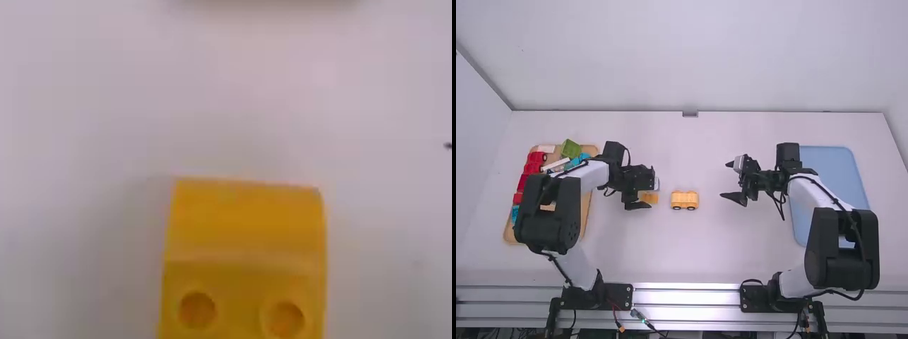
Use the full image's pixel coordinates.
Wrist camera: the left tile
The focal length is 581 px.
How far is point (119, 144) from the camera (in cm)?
13.5
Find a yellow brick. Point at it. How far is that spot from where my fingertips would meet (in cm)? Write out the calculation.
Where the fingertips would meet: pixel (186, 301), depth ~ 9.5 cm
Yellow brick: pixel (243, 315), depth ~ 10.6 cm
Forward = object depth - fingertip depth = 10.6 - 9.5 = 1.1 cm
Right of the fingertips ~ 1.1 cm
Down from the fingertips ~ 0.7 cm
Total distance = sqrt(forward**2 + right**2 + down**2) = sqrt(1.1**2 + 1.1**2 + 0.7**2) = 1.7 cm
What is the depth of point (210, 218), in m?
0.113
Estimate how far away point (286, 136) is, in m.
0.132
